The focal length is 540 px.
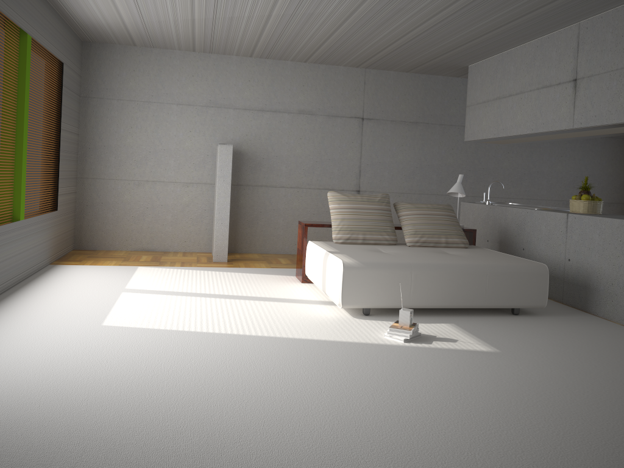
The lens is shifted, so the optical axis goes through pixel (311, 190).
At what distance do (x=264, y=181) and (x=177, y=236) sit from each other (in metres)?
1.61

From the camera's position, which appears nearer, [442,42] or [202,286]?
[202,286]

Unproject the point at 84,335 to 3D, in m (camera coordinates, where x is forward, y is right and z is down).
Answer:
(4.01, -1.70, 1.08)

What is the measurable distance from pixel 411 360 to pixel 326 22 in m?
4.21

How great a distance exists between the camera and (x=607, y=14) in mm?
5577

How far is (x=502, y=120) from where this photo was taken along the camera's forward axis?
742 cm

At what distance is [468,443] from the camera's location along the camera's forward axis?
2.64 meters

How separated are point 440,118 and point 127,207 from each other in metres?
5.39

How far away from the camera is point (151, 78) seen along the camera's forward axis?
8.31 metres

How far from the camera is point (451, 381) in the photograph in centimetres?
345

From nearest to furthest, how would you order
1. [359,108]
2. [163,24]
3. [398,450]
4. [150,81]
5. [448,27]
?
1. [398,450]
2. [448,27]
3. [163,24]
4. [150,81]
5. [359,108]

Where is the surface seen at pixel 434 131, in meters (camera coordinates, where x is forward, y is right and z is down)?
(9.31, 2.12, -1.03)

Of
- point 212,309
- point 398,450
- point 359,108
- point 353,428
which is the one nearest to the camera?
point 398,450

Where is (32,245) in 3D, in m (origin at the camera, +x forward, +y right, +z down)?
(6.06, -3.14, 0.61)

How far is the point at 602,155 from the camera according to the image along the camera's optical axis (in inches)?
394

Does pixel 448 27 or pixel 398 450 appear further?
pixel 448 27

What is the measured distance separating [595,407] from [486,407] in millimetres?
670

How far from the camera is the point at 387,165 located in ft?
30.0

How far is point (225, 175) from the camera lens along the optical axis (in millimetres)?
7648

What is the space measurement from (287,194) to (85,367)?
5.63m

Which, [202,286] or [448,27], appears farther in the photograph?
[448,27]

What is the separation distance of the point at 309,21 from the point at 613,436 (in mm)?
5190

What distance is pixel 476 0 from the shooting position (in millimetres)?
5468
